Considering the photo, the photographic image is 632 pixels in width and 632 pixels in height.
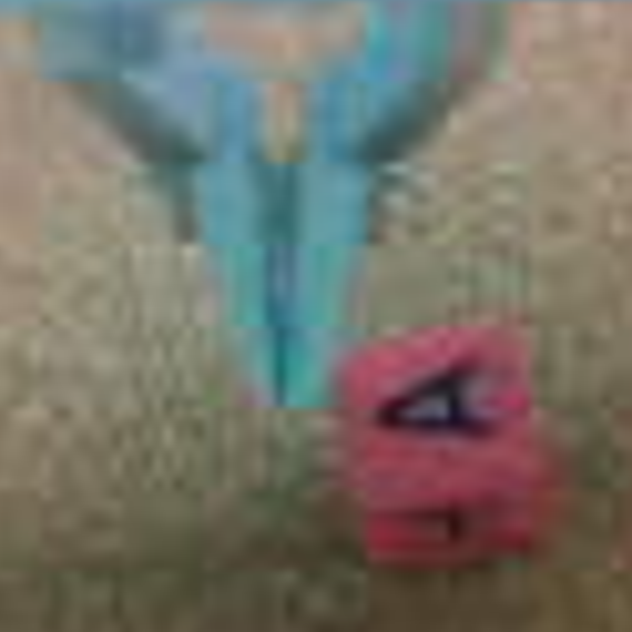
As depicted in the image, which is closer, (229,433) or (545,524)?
(545,524)

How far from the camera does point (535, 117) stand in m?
0.266

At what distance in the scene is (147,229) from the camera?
0.875ft

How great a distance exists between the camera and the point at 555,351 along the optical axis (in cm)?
23.3

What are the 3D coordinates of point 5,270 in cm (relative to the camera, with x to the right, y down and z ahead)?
(-7.7, -1.1, 26.7)

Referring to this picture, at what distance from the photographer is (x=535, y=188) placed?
0.839 feet

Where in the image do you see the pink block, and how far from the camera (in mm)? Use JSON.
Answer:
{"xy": [433, 453], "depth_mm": 190}

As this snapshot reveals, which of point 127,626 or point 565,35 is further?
point 565,35

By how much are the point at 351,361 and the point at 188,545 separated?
56 mm

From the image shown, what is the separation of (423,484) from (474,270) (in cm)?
7.3

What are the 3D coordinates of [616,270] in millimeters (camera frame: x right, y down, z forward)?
(67, -10, 241)

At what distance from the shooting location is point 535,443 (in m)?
0.189

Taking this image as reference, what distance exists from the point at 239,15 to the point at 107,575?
15.7 cm

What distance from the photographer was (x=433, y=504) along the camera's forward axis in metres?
0.192

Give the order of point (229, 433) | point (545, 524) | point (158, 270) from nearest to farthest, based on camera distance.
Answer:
1. point (545, 524)
2. point (229, 433)
3. point (158, 270)

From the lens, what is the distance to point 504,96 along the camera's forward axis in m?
0.271

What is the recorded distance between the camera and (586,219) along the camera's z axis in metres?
0.249

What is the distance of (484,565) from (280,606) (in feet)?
0.136
